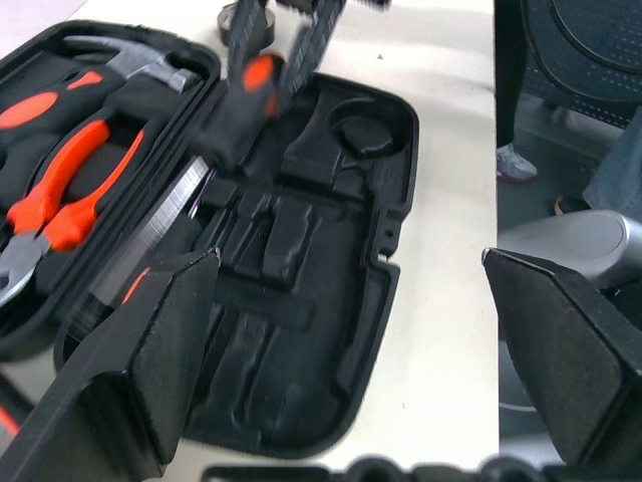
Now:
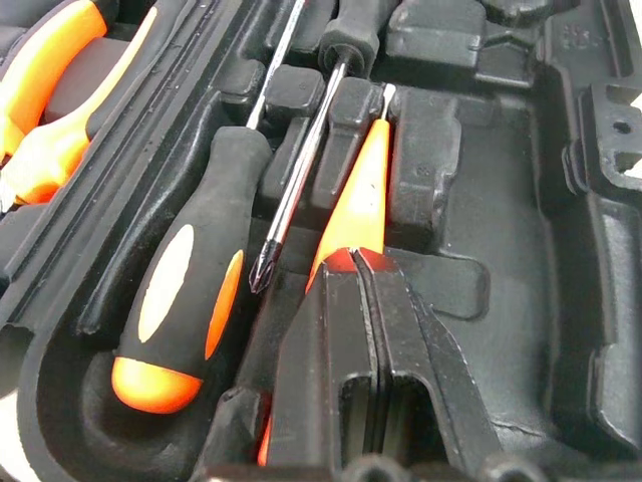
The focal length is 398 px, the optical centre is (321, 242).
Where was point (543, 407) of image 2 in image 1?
[327, 377]
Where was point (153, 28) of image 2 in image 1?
[140, 146]
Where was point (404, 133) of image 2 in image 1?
[276, 224]
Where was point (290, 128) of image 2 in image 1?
[215, 215]
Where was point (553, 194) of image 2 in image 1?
[358, 265]
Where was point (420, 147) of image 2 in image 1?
[284, 234]
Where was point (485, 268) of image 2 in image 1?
[315, 304]
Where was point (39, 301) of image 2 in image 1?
[64, 305]
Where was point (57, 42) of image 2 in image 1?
[79, 149]
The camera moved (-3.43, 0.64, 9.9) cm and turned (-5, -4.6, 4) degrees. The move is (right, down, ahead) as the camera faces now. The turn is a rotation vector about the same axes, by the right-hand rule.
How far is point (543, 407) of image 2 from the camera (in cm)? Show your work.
Match in image 1: (327, 377)
Lens distortion: small
Without the rotation = (327, 377) rotated by (5, 4.6, -4) degrees = (367, 338)
Shift in x = 367 − 543 = -176 px
Pixels from centre = 367 − 321 = 46 px
Depth = (focal length × move right − pixels from centre × move ahead) ÷ shift = (398 × (-3.43) − 46 × 9.9) ÷ (-176) = (-1365.14 − 455.4) ÷ (-176) = -1820.54 ÷ (-176) = 10.3 cm
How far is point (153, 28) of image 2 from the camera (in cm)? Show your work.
Match in image 1: (140, 146)
Lens distortion: small
Without the rotation = (140, 146) rotated by (5, 4.6, -4) degrees = (166, 124)
Shift in y = 124 − 28 = 96 px
Pixels from centre = 124 − 242 = -118 px
Depth = (focal length × move down − pixels from centre × move ahead) ÷ shift = (398 × 0.64 − (-118) × 9.9) ÷ 96 = (254.72 − (-1168.2)) ÷ 96 = 1422.92 ÷ 96 = 14.8 cm
